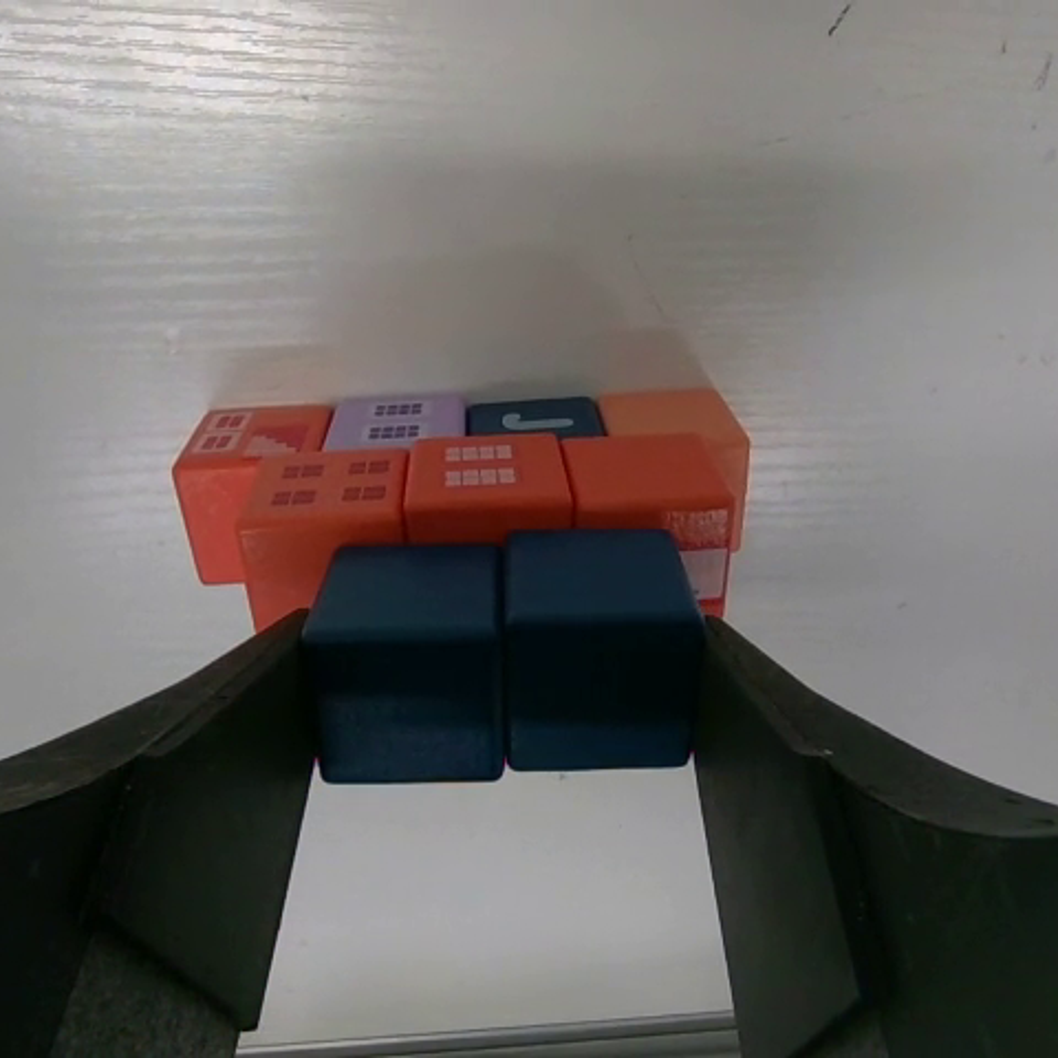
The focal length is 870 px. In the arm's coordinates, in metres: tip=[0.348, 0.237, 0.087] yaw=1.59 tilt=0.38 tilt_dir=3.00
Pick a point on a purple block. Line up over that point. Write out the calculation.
Purple block: pixel (375, 419)
Spot straight below the gripper: (506, 633)
Error right in the picture: about -0.027 m
Error up in the picture: about 0.018 m
Picture right, in the arm's axes = (cos(yaw), sin(yaw)) = (cos(1.59), sin(1.59)) = (-0.019, 1.000)
Picture up, in the arm's axes = (-sin(yaw), cos(yaw)) = (-1.000, -0.019)
Move = error right * picture right + error up * picture up = -0.027 * (-0.019, 1.000) + 0.018 * (-1.000, -0.019) = (-0.017, -0.027) m
Goal = tip + move = (0.348, 0.237) + (-0.017, -0.027) = (0.331, 0.210) m
Length of the move = sqrt((-0.017)^2 + (-0.027)^2) = 0.032 m
Lined up to begin with (within 0.02 m)? 0.032 >= 0.02, so no
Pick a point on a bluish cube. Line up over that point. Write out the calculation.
Bluish cube: pixel (400, 638)
Spot straight below the gripper: (506, 633)
Error right in the picture: about -0.016 m
Error up in the picture: about 0.011 m
Picture right, in the arm's axes = (cos(yaw), sin(yaw)) = (cos(1.59), sin(1.59)) = (-0.019, 1.000)
Picture up, in the arm's axes = (-sin(yaw), cos(yaw)) = (-1.000, -0.019)
Move = error right * picture right + error up * picture up = -0.016 * (-0.019, 1.000) + 0.011 * (-1.000, -0.019) = (-0.011, -0.016) m
Goal = tip + move = (0.348, 0.237) + (-0.011, -0.016) = (0.337, 0.221) m
Length of the move = sqrt((-0.011)^2 + (-0.016)^2) = 0.019 m
Lined up to begin with (within 0.02 m)? 0.019 < 0.02, so yes
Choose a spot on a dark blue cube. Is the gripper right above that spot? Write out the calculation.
Dark blue cube: pixel (567, 417)
Spot straight below the gripper: (506, 633)
Error right in the picture: about 0.015 m
Error up in the picture: about 0.017 m
Picture right, in the arm's axes = (cos(yaw), sin(yaw)) = (cos(1.59), sin(1.59)) = (-0.019, 1.000)
Picture up, in the arm's axes = (-sin(yaw), cos(yaw)) = (-1.000, -0.019)
Move = error right * picture right + error up * picture up = 0.015 * (-0.019, 1.000) + 0.017 * (-1.000, -0.019) = (-0.017, 0.015) m
Goal = tip + move = (0.348, 0.237) + (-0.017, 0.015) = (0.331, 0.252) m
Length of the move = sqrt((-0.017)^2 + 0.015^2) = 0.023 m
Lined up (within 0.02 m)? 0.023 >= 0.02, so no
